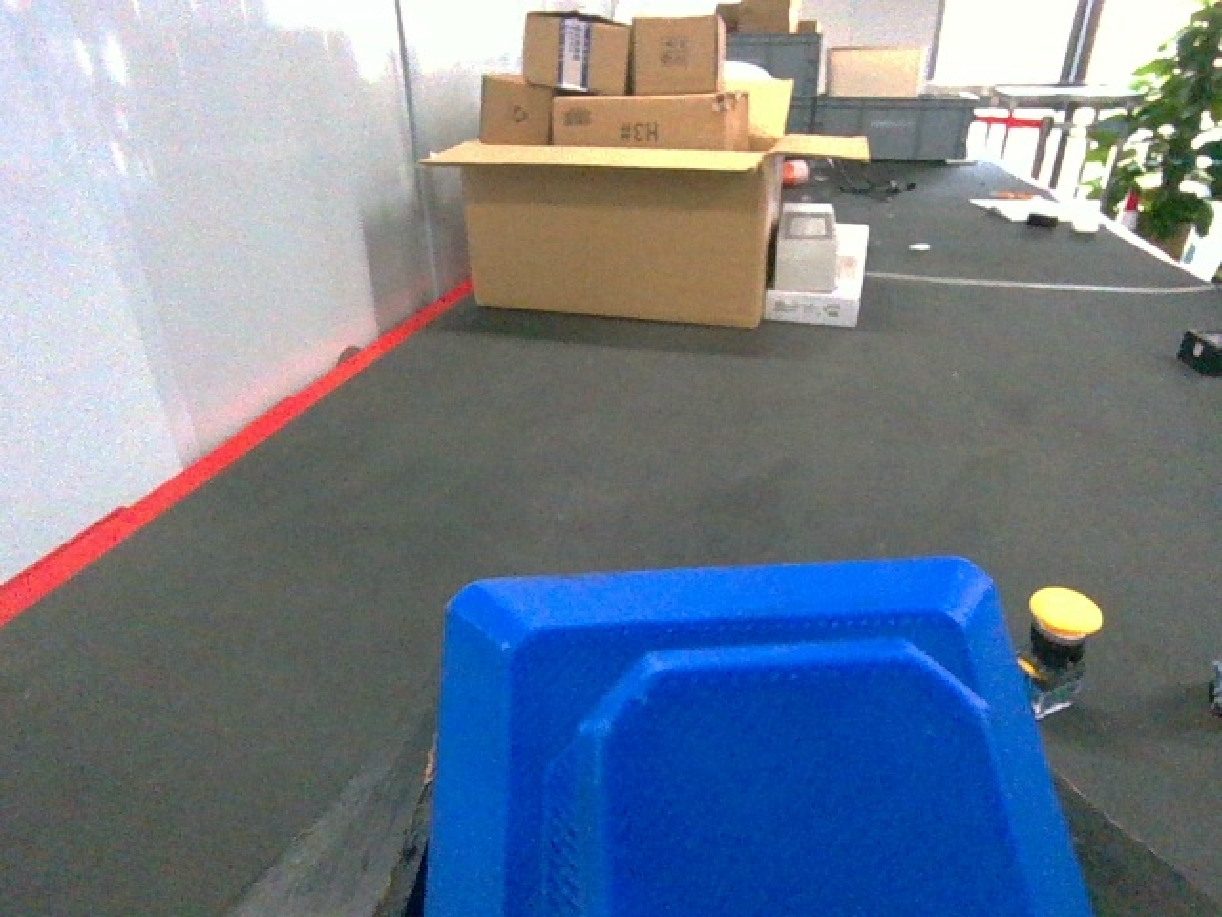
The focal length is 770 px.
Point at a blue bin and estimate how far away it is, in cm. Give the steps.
Location: (766, 740)
Edge pixels: (440, 738), (1037, 738)
Apparent size = 1037 - 440 = 597 px
Physical size ~ 5.1 cm
Distance = focal length * physical size / apparent size = 770 * 5.1 / 597 = 6.6 cm
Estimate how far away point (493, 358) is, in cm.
107.6
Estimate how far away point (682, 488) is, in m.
0.759
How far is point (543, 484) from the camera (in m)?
0.770
